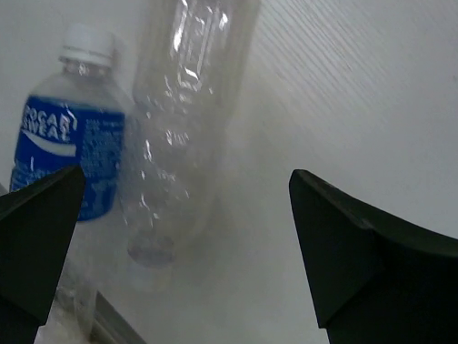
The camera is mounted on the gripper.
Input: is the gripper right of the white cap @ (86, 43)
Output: yes
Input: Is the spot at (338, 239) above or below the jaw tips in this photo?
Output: below
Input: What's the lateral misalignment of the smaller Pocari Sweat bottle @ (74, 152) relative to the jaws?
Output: 7.0 centimetres to the left
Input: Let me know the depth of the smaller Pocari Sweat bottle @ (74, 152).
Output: ~21.1 centimetres
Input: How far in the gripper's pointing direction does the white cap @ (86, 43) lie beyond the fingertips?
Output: ~11.4 centimetres
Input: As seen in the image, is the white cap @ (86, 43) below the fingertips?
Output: no
